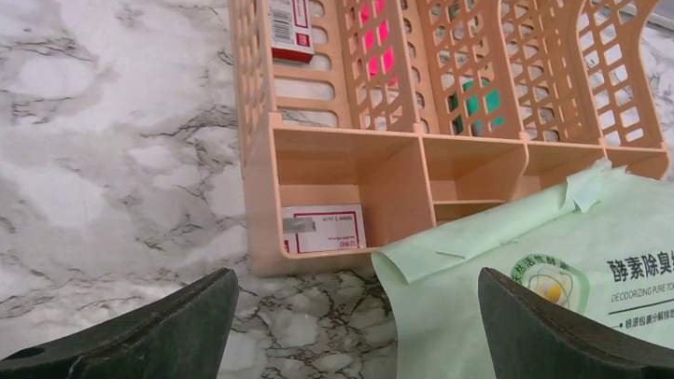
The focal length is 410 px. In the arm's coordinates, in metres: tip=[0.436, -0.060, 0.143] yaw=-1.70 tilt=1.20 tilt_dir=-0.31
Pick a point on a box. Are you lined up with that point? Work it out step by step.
Box: pixel (324, 228)
Where the gripper would land if lowered vertically: (278, 306)
Offset right in the picture ≈ 0.023 m
Offset up in the picture ≈ 0.049 m
Picture right, in the arm's axes = (cos(yaw), sin(yaw)) = (cos(-1.70), sin(-1.70)) = (-0.129, -0.992)
Picture up, in the arm's axes = (-sin(yaw), cos(yaw)) = (0.992, -0.129)
Move = offset right · picture right + offset up · picture up = 0.023 · (-0.129, -0.992) + 0.049 · (0.992, -0.129) = (0.046, -0.029) m
Target = tip + move = (0.436, -0.060) + (0.046, -0.029) = (0.482, -0.089) m
Length of the move = √(0.046² + (-0.029)²) = 0.054 m
Lined up (within 0.02 m)? 0.054 ≥ 0.02, so no
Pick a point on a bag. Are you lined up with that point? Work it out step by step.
Bag: pixel (618, 242)
Where the gripper would land if lowered vertically: (278, 306)
Offset right in the picture ≈ 0.140 m
Offset up in the picture ≈ 0.025 m
Picture right, in the arm's axes = (cos(yaw), sin(yaw)) = (cos(-1.70), sin(-1.70)) = (-0.129, -0.992)
Picture up, in the arm's axes = (-sin(yaw), cos(yaw)) = (0.992, -0.129)
Move = offset right · picture right + offset up · picture up = 0.140 · (-0.129, -0.992) + 0.025 · (0.992, -0.129) = (0.007, -0.142) m
Target = tip + move = (0.436, -0.060) + (0.007, -0.142) = (0.443, -0.202) m
Length of the move = √(0.007² + (-0.142)²) = 0.142 m
Lined up (within 0.02 m)? 0.142 ≥ 0.02, so no
